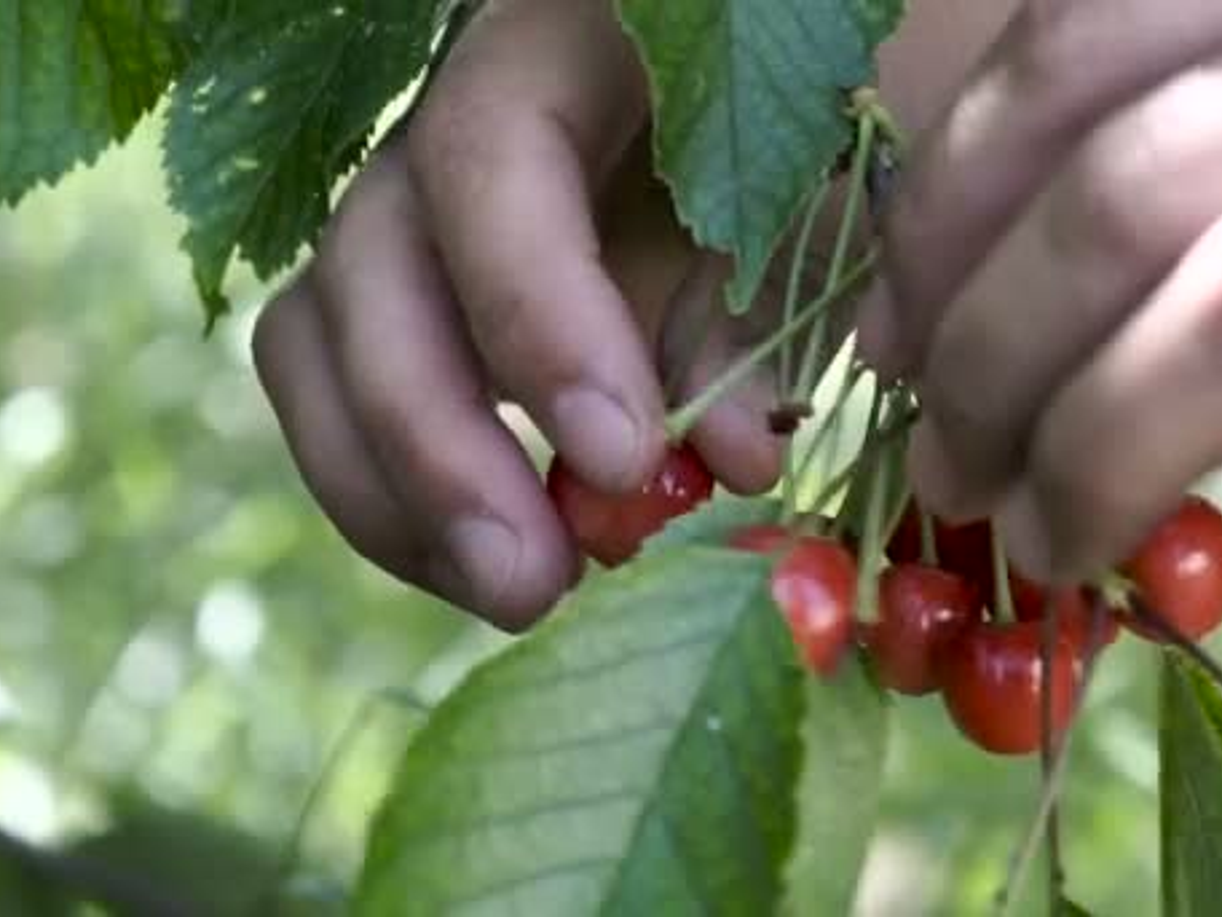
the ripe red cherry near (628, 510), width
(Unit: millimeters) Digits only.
20
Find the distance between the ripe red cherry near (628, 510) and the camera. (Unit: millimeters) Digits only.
543
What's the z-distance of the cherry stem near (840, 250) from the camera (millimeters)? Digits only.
489
